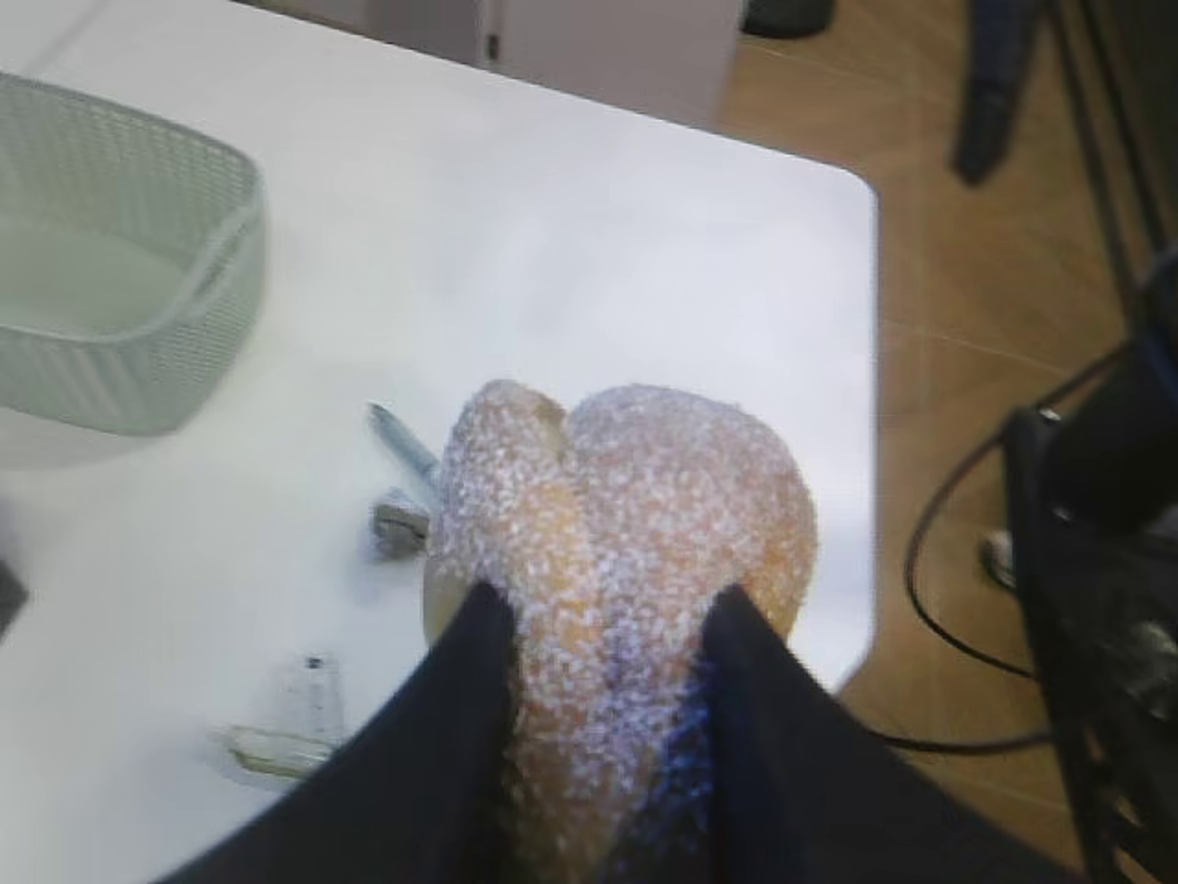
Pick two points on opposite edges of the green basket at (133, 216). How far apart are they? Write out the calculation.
Actual size ≈ 17.6 cm
Edges: (132, 111), (132, 433)
Size in the image = 433 − 111 = 322 px
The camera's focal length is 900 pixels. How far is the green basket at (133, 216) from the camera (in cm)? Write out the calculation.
Depth = focal length × actual size / size in the image = 900 × 17.6 / 322 = 49.2 cm
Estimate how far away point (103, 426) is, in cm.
46.3
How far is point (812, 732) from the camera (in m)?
0.08
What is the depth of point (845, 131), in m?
2.09
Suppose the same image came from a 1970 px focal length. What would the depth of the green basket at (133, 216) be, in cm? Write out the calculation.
Depth = focal length × actual size / size in the image = 1970 × 17.6 / 322 = 107.7 cm
